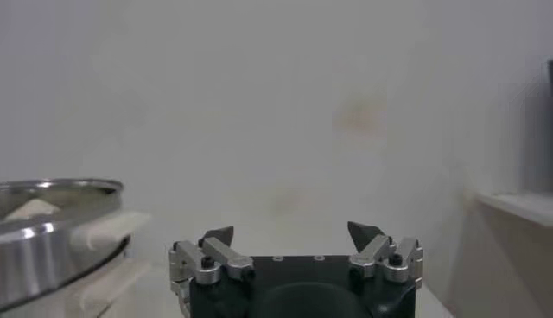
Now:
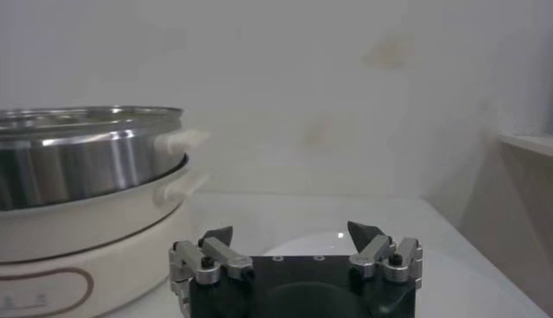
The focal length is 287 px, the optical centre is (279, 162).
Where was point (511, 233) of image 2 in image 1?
[505, 301]
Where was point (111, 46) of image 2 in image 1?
[67, 110]
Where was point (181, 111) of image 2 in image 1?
[122, 186]
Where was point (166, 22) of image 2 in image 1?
[126, 87]
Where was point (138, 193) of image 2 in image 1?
[42, 306]
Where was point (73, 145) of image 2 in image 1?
out of view
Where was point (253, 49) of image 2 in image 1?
[217, 112]
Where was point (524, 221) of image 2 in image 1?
[516, 287]
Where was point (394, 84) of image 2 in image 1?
[364, 145]
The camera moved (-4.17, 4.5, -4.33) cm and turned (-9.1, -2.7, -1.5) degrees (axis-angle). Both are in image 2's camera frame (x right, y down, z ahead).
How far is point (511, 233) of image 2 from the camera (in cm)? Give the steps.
Match in image 1: (505, 301)
Lens distortion: small
With the camera's turn undone = (505, 301) rotated by (9.1, 2.7, 1.5) degrees = (509, 258)
Disparity in y = 258 - 233 = 25 px
Pixels from centre = 258 - 162 = 96 px
Depth = (focal length * move down - pixels from centre * move ahead) / disparity = (287 * 4.5 - 96 * (-4.33)) / 25 = (1291.5 - (-415.68)) / 25 = 1707.18 / 25 = 68.3 cm
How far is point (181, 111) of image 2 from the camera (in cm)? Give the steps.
Match in image 1: (122, 186)
Lens distortion: small
With the camera's turn undone = (122, 186) rotated by (9.1, 2.7, 1.5) degrees = (139, 136)
Disparity in x = 139 - 181 = -42 px
Pixels from centre = 139 - 279 = -140 px
Depth = (focal length * move right - pixels from centre * move ahead) / disparity = (287 * (-4.17) - (-140) * (-4.33)) / (-42) = (-1196.79 - 606.2) / (-42) = -1802.99 / (-42) = 42.9 cm
